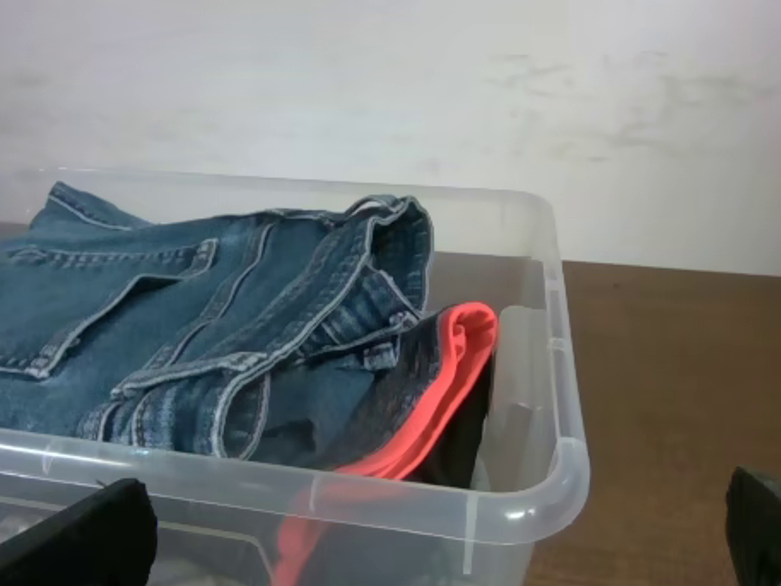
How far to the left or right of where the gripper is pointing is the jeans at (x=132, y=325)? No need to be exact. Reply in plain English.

136 millimeters to the left.

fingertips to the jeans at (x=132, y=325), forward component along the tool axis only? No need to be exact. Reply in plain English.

Still 162 millimeters.

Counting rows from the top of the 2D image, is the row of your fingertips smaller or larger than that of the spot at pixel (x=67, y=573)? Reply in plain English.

The row number is smaller for the fingertips.

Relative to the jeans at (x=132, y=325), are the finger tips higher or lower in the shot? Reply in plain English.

The finger tips are lower in the shot.

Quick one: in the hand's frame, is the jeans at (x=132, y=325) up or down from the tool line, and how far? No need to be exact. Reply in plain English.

Shift 46 millimeters down.

